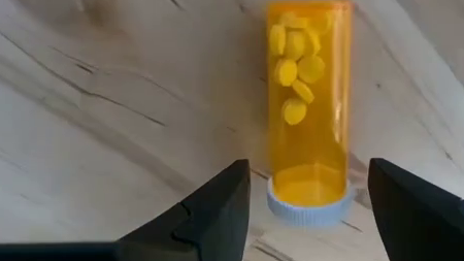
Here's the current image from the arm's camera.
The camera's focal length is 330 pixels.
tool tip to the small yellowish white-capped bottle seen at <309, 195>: 8 millimetres.
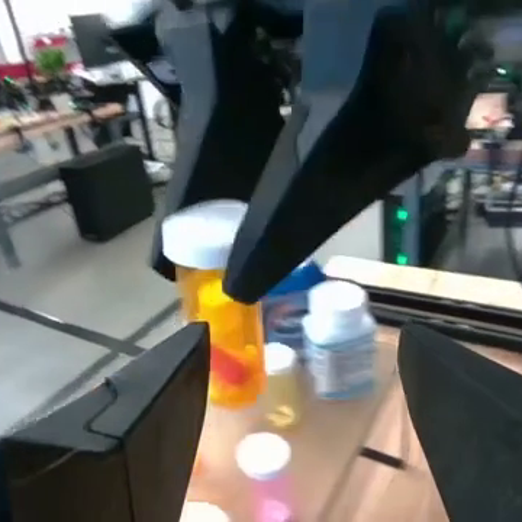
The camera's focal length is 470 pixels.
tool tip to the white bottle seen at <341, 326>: 240 millimetres.
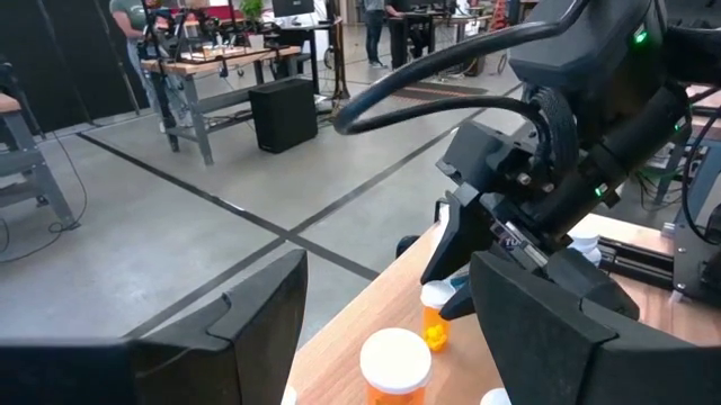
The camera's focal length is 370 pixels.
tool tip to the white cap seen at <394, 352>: 146 millimetres.
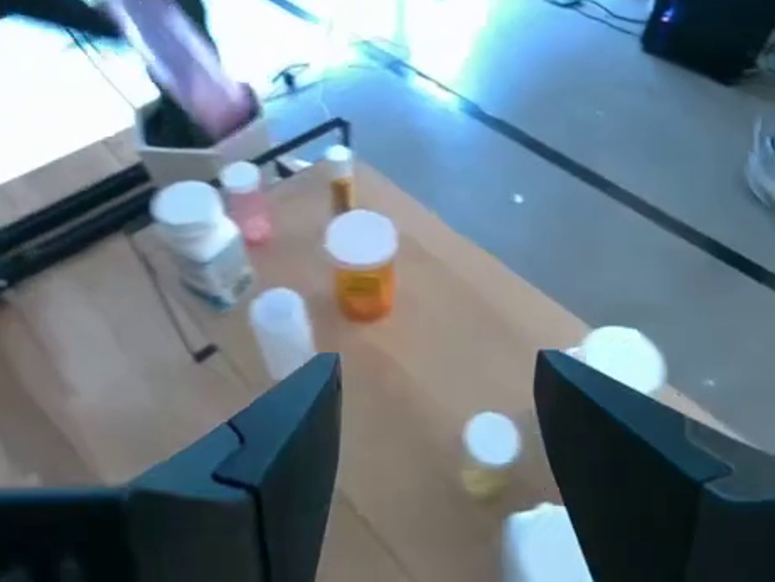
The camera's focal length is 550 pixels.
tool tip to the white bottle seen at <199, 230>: 257 millimetres.
